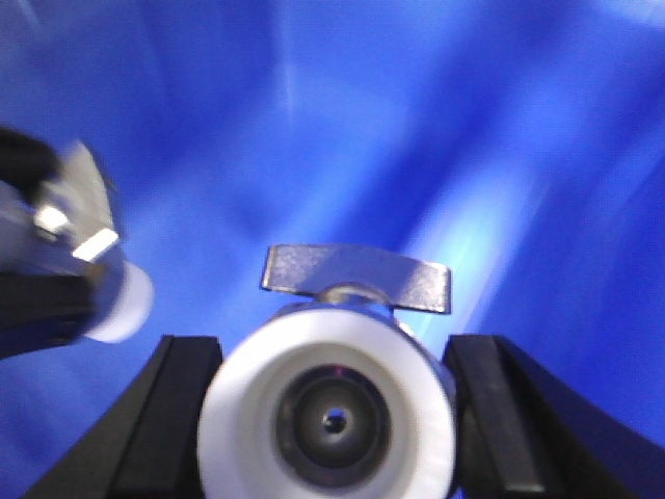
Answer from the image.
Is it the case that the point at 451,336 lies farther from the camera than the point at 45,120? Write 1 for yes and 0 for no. 0
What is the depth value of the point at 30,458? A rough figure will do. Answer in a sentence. Judging by eye, the point at 30,458 is 0.28 meters from the camera.
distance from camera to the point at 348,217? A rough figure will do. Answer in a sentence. In camera coordinates, the point at 348,217 has a depth of 0.37 meters.
